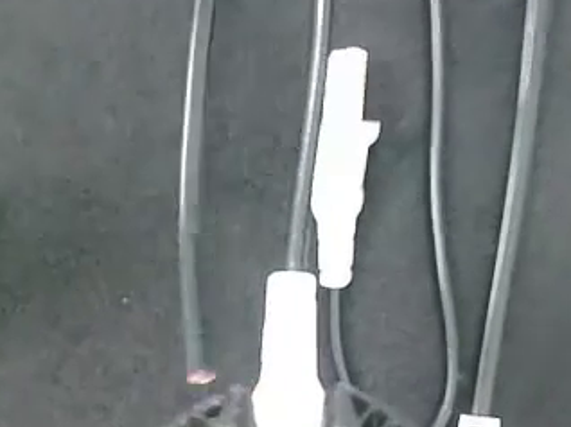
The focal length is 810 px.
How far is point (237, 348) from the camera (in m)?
0.200
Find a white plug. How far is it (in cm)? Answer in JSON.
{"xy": [349, 139], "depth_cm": 18.7}
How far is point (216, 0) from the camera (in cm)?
18.7
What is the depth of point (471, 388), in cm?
20.6
